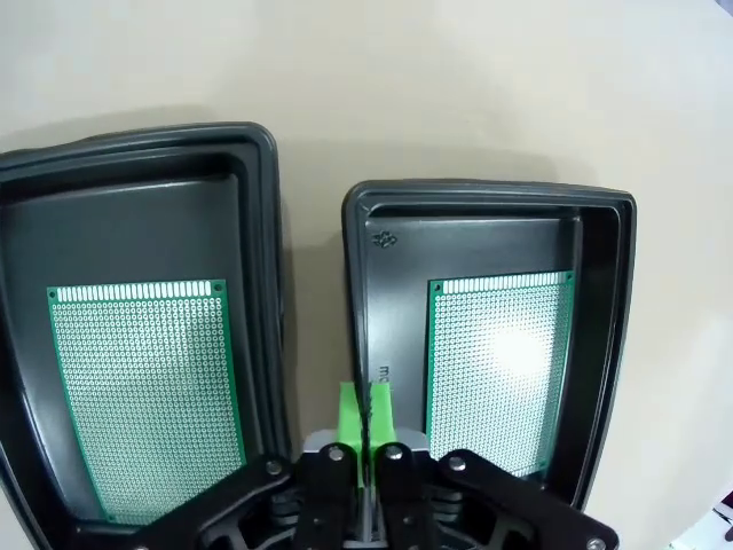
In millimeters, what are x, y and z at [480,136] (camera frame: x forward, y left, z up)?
(172, -50, 64)

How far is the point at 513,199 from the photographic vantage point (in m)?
0.134

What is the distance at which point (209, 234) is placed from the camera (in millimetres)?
147

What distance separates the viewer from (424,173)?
0.168 metres

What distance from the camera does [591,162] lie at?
0.190m

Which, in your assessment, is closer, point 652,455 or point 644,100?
point 644,100

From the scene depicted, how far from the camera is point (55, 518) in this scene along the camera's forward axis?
0.132 m

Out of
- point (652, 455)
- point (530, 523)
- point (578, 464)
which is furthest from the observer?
point (652, 455)

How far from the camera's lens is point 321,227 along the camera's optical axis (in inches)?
6.31

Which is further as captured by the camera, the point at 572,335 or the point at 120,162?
the point at 572,335

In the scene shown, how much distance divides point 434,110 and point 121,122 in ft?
0.422

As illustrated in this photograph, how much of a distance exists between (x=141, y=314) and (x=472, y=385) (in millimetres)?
140

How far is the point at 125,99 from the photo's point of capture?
0.431ft

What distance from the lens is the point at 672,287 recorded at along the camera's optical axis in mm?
225

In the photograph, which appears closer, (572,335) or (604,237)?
(604,237)

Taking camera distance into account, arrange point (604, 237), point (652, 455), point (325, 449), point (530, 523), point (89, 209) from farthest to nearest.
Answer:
point (652, 455), point (604, 237), point (89, 209), point (325, 449), point (530, 523)

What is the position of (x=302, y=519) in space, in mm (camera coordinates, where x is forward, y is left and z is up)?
(82, 14, -54)

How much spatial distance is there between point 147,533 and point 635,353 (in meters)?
0.268

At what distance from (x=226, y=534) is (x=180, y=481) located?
102 millimetres

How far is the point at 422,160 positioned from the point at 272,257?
0.255 ft

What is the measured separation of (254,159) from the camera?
0.123 metres

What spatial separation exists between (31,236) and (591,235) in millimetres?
239

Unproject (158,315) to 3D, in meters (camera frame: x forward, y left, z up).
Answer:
(0.148, 0.082, -0.014)
